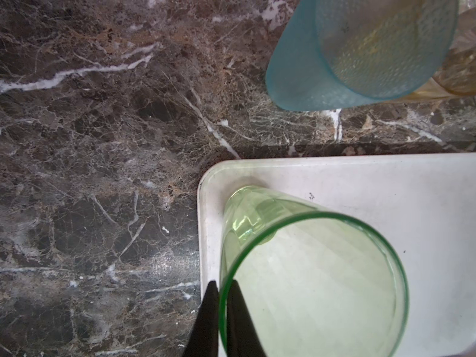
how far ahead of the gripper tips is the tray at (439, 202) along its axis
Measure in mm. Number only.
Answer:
141
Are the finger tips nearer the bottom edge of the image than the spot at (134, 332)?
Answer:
no
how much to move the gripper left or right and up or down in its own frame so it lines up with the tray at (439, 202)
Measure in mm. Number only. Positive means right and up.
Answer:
+266, -51
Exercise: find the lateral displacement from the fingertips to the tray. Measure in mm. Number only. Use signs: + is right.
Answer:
+266
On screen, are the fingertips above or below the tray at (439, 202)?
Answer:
below
